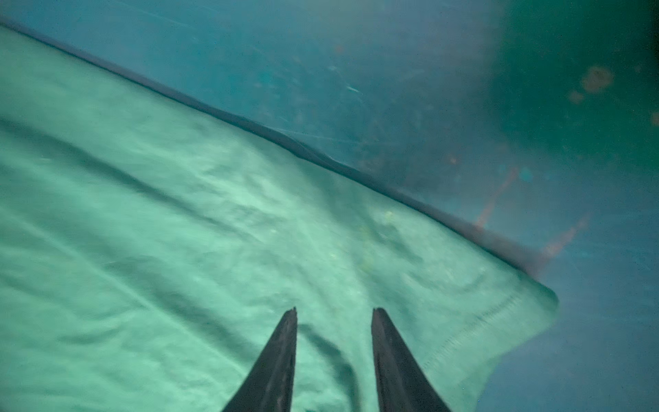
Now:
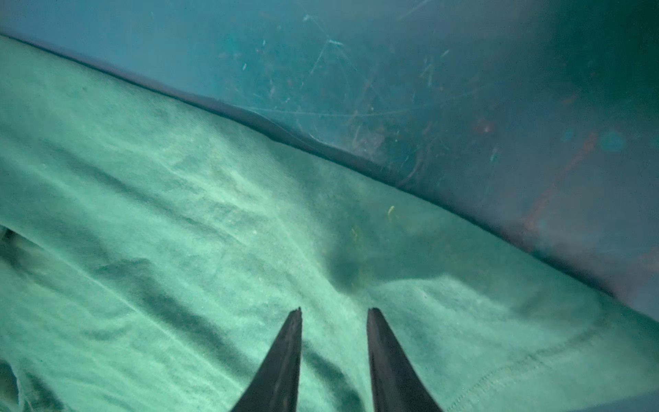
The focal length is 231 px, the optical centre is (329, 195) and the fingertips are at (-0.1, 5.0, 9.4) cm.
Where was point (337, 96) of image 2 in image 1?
[351, 128]
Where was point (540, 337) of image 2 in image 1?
[485, 303]
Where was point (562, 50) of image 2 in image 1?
[499, 114]
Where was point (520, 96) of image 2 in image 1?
[474, 141]
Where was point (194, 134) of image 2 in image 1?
[231, 146]
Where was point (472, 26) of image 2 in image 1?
[446, 92]
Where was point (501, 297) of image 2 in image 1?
[461, 277]
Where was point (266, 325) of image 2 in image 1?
[276, 313]
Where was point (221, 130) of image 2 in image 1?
[256, 145]
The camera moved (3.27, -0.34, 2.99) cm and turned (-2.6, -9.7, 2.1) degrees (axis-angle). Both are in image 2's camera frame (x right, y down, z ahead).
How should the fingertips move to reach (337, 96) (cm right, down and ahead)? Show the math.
Same point in image 1: (351, 128)
Lens distortion: small
Corrected for the turn = (351, 128) rotated by (2.6, 9.7, -2.1) degrees = (389, 113)
Disparity in x = 389 - 337 = 52 px
Pixels from centre = 389 - 329 = 60 px
Depth = (focal length × move right - pixels from centre × move ahead) / disparity = (231 × 3.27 - 60 × 2.99) / 52 = (755.37 - 179.4) / 52 = 575.97 / 52 = 11.1 cm
Right of the camera ≈ 0.4 cm
Down from the camera ≈ -4.4 cm
From the fingertips = (right, down, depth) - fingertips = (0.4, -4.4, 11.1) - (-0.1, 5.0, 9.4) = (0.5, -9.4, 1.7) cm
Between the fingers? no
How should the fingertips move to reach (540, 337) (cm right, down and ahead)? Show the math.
Same point in image 1: (485, 303)
Lens distortion: small
Corrected for the turn = (485, 303) rotated by (2.6, 9.7, -2.1) degrees = (550, 298)
Disparity in y = 298 - 337 = -39 px
Pixels from centre = 298 - 195 = 103 px
Depth = (focal length × move down - pixels from centre × move ahead) / disparity = (231 × (-0.34) - 103 × 2.99) / (-39) = (-78.54 - 307.97) / (-39) = -386.51 / (-39) = 9.9 cm
Right of the camera ≈ 9.1 cm
Down from the camera ≈ 5.7 cm
From the fingertips = (right, down, depth) - fingertips = (9.1, 5.7, 9.9) - (-0.1, 5.0, 9.4) = (9.2, 0.7, 0.5) cm
Between the fingers? no
